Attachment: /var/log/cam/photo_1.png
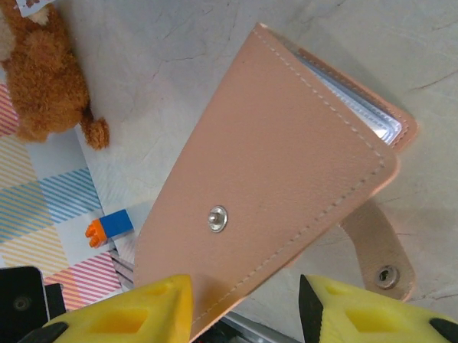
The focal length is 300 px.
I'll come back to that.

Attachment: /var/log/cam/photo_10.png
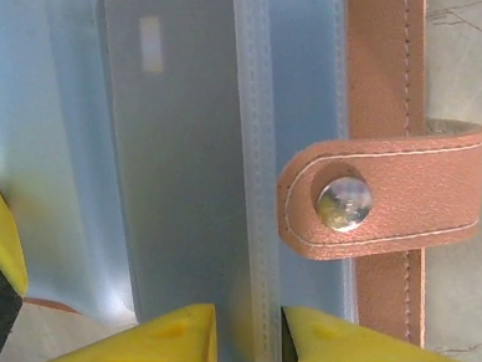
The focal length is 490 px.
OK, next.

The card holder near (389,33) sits 7 cm from the gripper's fingertips.
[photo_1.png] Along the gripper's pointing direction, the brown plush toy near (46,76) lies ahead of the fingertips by 32 cm.
